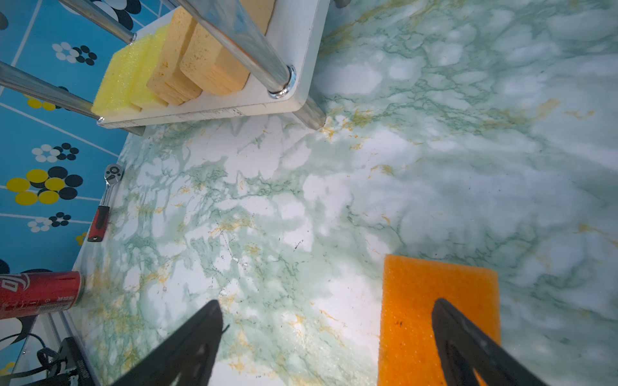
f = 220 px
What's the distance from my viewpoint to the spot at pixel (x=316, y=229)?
The spot at pixel (x=316, y=229) appears at a camera distance of 21.3 cm.
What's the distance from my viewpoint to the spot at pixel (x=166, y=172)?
The spot at pixel (x=166, y=172) appears at a camera distance of 38.3 cm.
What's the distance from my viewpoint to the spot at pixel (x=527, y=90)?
The spot at pixel (x=527, y=90) appears at a camera distance of 16.0 cm.
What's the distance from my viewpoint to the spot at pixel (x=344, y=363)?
The spot at pixel (x=344, y=363) appears at a camera distance of 17.2 cm.
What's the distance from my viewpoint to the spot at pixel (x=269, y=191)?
The spot at pixel (x=269, y=191) appears at a camera distance of 25.4 cm.
